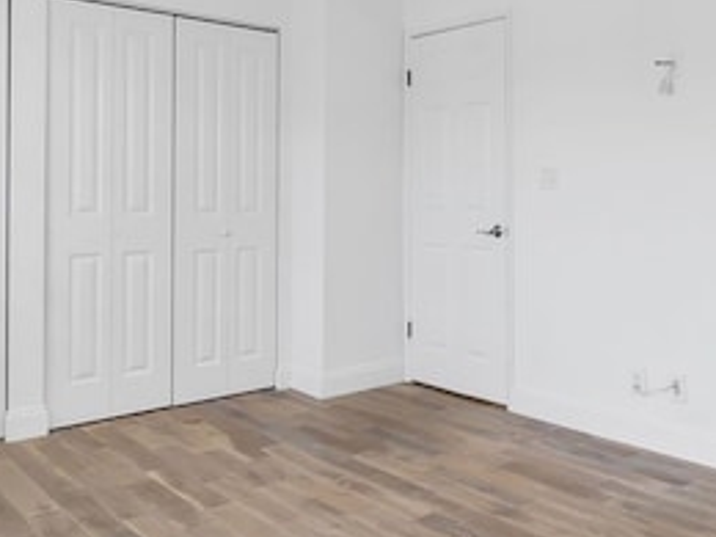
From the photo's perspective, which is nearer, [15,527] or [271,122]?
[15,527]

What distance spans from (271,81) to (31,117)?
133cm

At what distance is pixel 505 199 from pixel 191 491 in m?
2.11

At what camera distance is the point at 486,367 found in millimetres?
4307

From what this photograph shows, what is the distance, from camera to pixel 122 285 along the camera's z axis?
168 inches

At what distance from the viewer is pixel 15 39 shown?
3824 mm

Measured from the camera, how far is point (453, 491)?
3116 mm

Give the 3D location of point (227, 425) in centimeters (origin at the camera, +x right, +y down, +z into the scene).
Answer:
(-63, 78, 413)

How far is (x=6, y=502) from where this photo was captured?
128 inches

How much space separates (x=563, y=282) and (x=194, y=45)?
2.44 meters

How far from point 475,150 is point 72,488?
255 cm

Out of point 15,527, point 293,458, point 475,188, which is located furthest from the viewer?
point 475,188

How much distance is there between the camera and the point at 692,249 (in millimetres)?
3196

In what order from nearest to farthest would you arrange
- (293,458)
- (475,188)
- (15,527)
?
1. (15,527)
2. (293,458)
3. (475,188)

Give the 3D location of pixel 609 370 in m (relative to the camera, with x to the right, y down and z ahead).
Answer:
(1.24, 0.49, 3.63)

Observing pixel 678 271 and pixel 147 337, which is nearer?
pixel 678 271

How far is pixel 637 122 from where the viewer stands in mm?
3371

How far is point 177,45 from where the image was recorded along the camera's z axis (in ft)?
14.1

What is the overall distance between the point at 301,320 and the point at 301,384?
0.37m

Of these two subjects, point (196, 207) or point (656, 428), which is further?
point (196, 207)

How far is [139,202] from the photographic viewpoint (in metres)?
4.26

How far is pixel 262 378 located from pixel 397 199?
1347 mm

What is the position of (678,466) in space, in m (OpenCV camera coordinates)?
(1.40, 0.85, 3.24)
